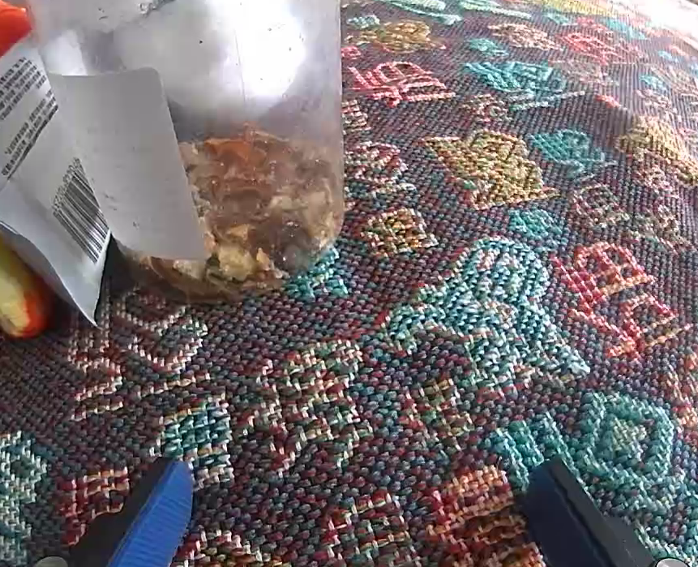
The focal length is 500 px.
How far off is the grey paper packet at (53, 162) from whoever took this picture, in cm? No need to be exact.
14 cm

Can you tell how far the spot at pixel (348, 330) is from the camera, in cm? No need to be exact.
15 cm

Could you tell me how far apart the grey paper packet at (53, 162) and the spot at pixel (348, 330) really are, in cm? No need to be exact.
11 cm

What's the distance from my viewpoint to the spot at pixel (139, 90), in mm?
100 mm

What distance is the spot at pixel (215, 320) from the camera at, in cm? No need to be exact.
15 cm

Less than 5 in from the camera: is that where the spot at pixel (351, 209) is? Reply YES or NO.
NO

